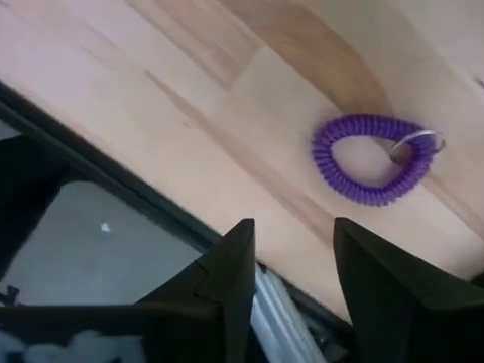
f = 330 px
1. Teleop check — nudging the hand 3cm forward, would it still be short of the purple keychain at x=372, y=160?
yes
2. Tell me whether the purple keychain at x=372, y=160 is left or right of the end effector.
right
